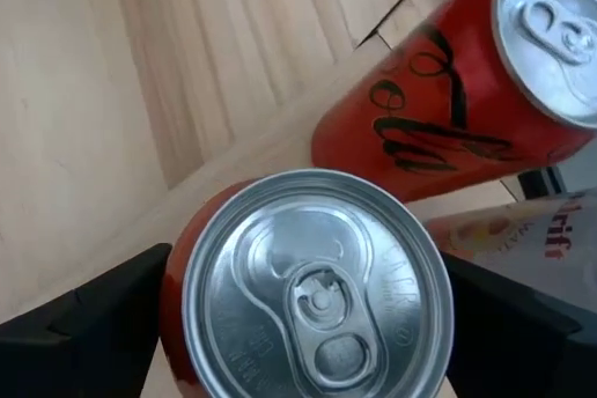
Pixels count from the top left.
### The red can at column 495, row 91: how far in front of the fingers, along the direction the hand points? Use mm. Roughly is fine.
about 10 millimetres

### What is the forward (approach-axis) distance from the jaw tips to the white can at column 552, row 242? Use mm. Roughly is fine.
about 21 millimetres

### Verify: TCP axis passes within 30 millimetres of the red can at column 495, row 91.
nope

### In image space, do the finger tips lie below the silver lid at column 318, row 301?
nope

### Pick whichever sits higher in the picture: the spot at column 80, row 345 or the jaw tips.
the jaw tips

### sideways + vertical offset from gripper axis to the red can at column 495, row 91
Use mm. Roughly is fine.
55 millimetres to the right / 46 millimetres up

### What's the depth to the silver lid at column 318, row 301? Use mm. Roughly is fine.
about 75 millimetres

